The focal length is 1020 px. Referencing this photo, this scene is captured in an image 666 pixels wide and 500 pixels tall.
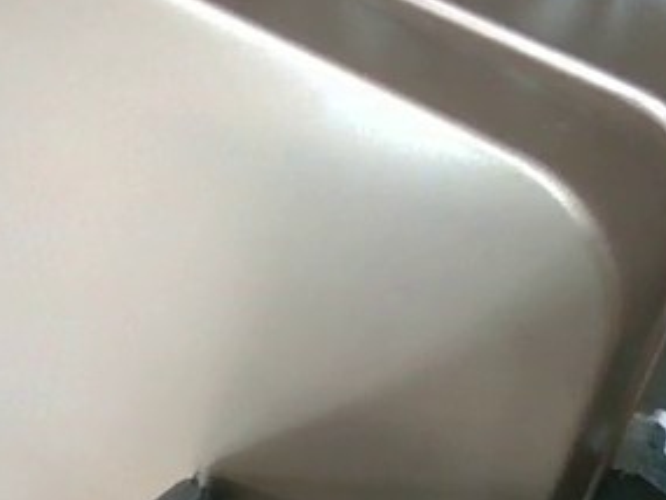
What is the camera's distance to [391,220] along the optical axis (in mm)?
109

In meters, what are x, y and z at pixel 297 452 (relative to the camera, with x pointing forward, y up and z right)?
(0.130, -0.026, -0.004)

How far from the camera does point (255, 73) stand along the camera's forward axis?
0.113 m

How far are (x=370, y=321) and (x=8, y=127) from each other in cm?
5.8

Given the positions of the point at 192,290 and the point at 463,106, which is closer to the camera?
the point at 463,106

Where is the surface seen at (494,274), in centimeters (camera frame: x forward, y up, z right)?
(10.4, -0.3, 1.7)

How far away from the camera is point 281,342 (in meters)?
0.125

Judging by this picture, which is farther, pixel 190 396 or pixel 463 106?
pixel 190 396

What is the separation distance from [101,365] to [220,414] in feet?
0.071

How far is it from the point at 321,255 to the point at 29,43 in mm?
47

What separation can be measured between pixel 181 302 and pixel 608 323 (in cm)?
5.8

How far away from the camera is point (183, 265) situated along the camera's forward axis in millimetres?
130

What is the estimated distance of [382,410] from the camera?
0.119m

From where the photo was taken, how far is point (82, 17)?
12.5cm

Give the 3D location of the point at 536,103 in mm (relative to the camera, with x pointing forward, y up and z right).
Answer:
(106, 15, 21)

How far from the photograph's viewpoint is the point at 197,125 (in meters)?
0.120

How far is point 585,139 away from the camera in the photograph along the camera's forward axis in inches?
4.04

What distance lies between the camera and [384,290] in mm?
113

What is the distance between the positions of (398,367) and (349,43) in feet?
0.118

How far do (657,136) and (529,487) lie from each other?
4.1 centimetres
